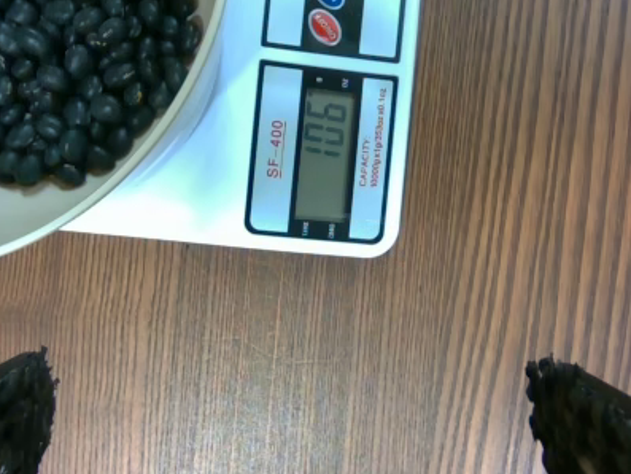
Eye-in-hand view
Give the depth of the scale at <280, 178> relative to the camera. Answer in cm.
about 20.3 cm
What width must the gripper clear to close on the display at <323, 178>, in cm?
about 1.9 cm
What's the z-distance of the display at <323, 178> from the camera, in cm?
about 20.4 cm
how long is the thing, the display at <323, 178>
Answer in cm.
about 5.1 cm
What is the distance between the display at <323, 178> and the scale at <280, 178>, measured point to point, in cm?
about 1.7 cm
